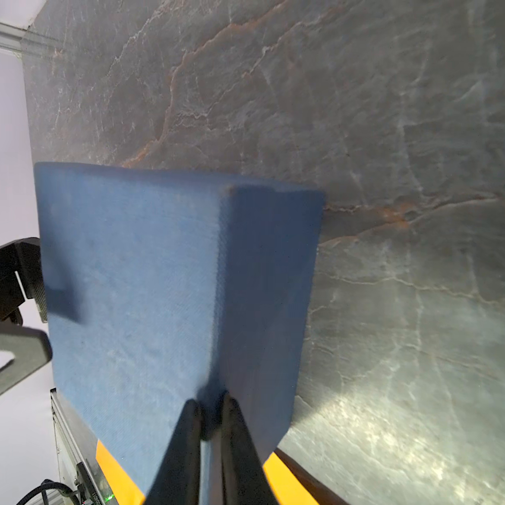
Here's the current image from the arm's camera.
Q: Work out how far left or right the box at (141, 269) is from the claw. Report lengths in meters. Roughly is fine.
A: 0.02 left
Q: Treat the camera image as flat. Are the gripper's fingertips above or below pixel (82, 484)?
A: above
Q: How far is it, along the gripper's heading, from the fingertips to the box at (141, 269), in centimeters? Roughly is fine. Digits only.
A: 3
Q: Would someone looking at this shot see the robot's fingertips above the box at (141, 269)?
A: no
